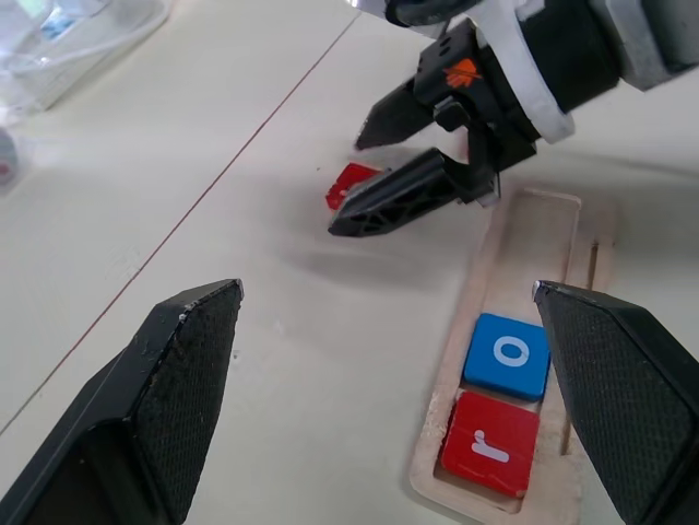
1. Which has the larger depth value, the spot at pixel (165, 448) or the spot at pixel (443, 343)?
spot at pixel (443, 343)
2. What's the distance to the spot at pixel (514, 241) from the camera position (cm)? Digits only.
21.8
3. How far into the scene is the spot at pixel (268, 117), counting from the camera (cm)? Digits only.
31.5
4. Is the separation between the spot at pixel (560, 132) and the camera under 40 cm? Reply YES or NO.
YES
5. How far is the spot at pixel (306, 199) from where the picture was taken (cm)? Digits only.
25.9
